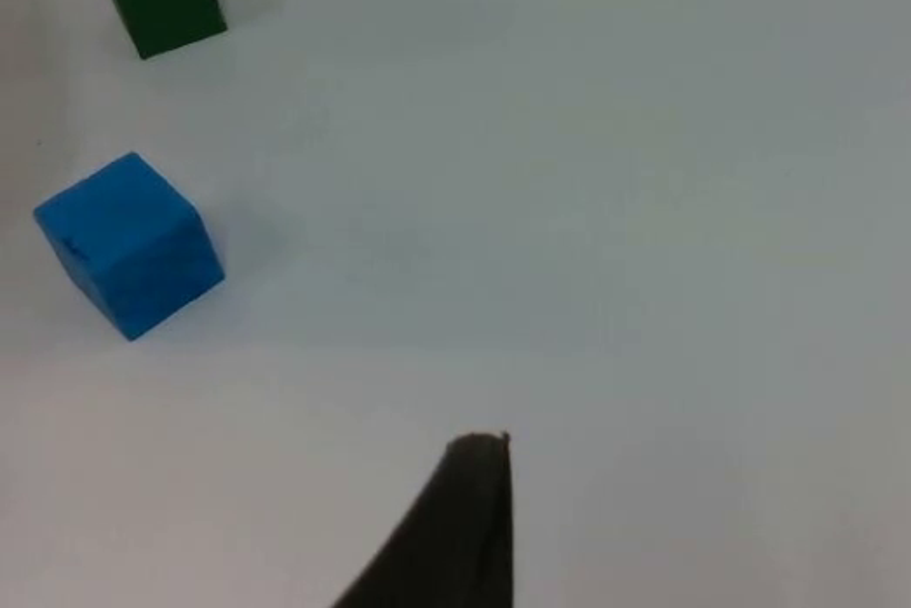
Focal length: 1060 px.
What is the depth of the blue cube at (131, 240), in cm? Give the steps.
Real size ≈ 6.6 cm
Edge pixels: (89, 178), (177, 308)
Apparent size = √((177 − 89)² + (308 − 178)²) = 157 px
Distance = focal length × real size / apparent size = 1060 × 6.6 / 157 = 44.6 cm
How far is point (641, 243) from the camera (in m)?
0.49
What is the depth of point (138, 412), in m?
0.44
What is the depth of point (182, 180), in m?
0.52
